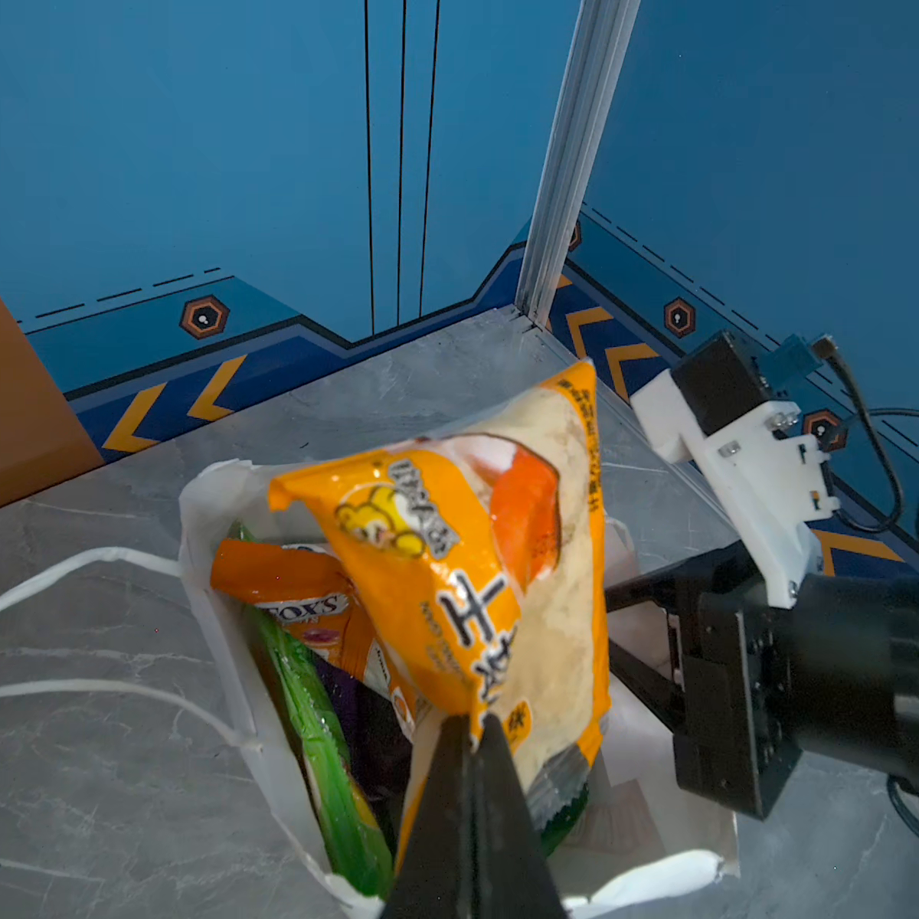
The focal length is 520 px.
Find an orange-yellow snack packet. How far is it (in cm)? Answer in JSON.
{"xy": [462, 521], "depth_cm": 8.7}
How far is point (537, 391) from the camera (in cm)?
11.5
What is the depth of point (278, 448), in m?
0.561
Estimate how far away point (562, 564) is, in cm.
10.7
